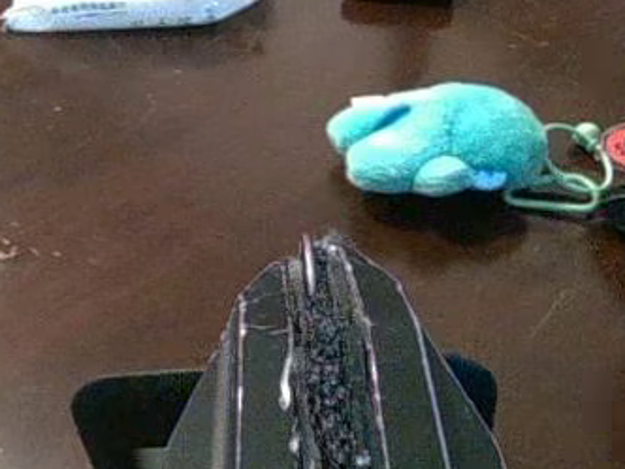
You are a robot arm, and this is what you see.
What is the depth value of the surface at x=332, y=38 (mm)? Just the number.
475
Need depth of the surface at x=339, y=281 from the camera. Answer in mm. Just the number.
87
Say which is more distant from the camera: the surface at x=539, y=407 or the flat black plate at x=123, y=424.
surface at x=539, y=407
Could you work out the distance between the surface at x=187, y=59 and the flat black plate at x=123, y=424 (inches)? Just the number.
14.7
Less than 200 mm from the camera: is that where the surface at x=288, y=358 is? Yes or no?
Yes.
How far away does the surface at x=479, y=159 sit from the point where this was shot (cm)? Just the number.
33.9
